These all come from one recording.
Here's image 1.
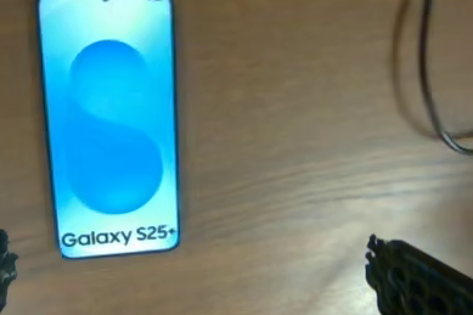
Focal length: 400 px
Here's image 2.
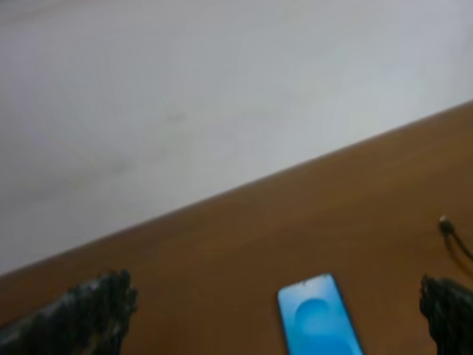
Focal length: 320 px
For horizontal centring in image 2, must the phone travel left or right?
left
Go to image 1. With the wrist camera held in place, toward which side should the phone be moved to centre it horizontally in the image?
right
